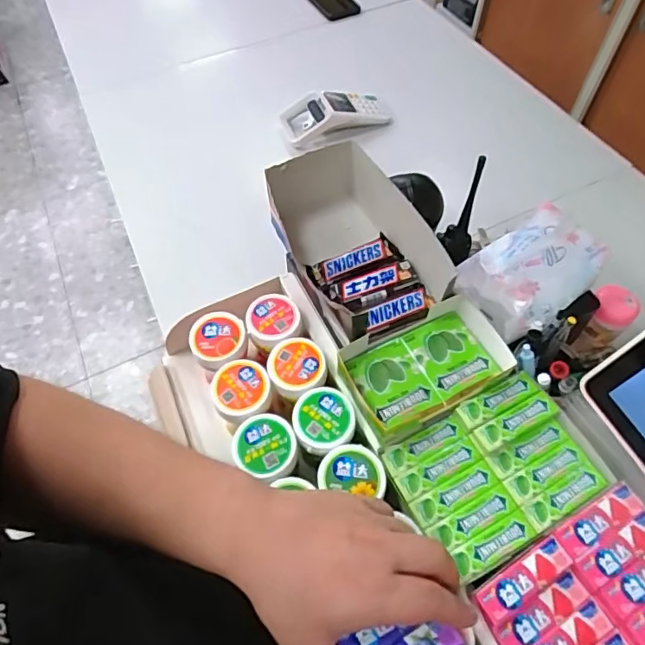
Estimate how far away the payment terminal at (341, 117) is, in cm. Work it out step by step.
Edges: (283, 131), (384, 103)
Physical span ≈ 16.8 cm
Span in the image = √((384 - 283)² + (131 - 103)²) = 105 px
Focal length ≈ 510 px
Depth = focal length · physical span / span in the image = 510 · 16.8 / 105 = 81.6 cm
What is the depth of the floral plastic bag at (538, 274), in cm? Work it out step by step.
Edges: (486, 318), (587, 232)
Physical span ≈ 12.8 cm
Span in the image = √((587 - 486)² + (318 - 232)²) = 133 px
Depth = focal length · physical span / span in the image = 510 · 12.8 / 133 = 49.1 cm
